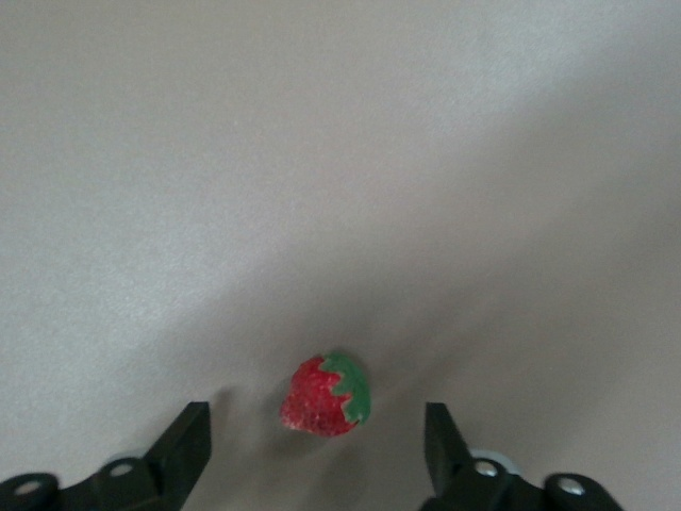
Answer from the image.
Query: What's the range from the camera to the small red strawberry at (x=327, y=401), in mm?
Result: 153 mm
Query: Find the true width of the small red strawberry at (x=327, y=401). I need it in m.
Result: 0.031 m
